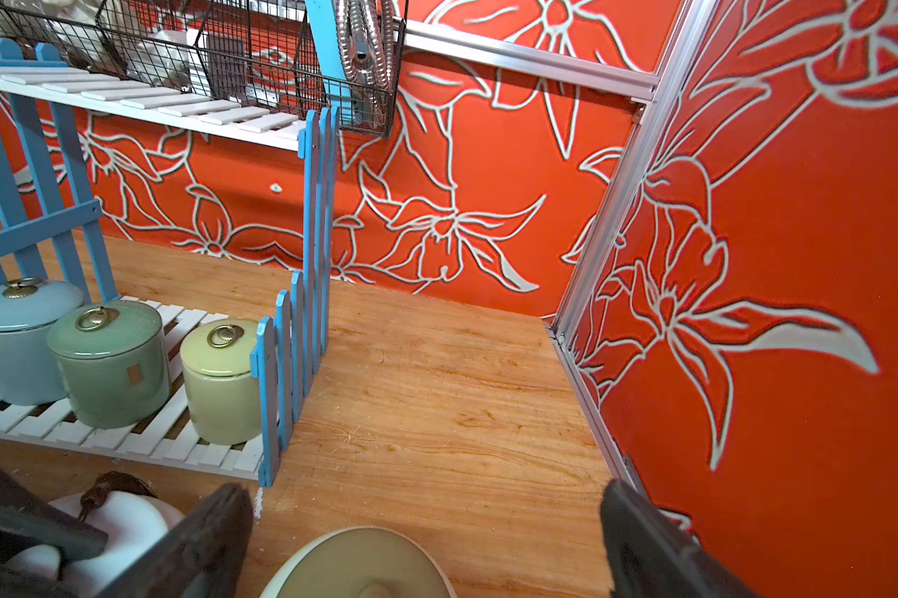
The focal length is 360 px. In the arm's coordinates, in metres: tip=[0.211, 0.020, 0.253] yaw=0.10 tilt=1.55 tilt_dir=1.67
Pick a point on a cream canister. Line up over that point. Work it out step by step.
Cream canister: pixel (341, 574)
Going straight down, the gripper lands: below the image
Gap right in the image ≈ -0.020 m
Gap up in the image ≈ 0.048 m
Image right, in the arm's axes = (cos(yaw), sin(yaw)) = (cos(0.10), sin(0.10)) = (0.995, 0.100)
Image up, in the arm's axes = (-sin(yaw), cos(yaw)) = (-0.100, 0.995)
Move = gap right * image right + gap up * image up = -0.020 * (0.995, 0.100) + 0.048 * (-0.100, 0.995) = (-0.025, 0.046) m
Goal = tip + move = (0.211, 0.020) + (-0.025, 0.046) = (0.186, 0.066) m
Length of the move = sqrt((-0.025)^2 + 0.046^2) = 0.052 m
Lined up already (within 0.02 m)? 0.052 >= 0.02, so no
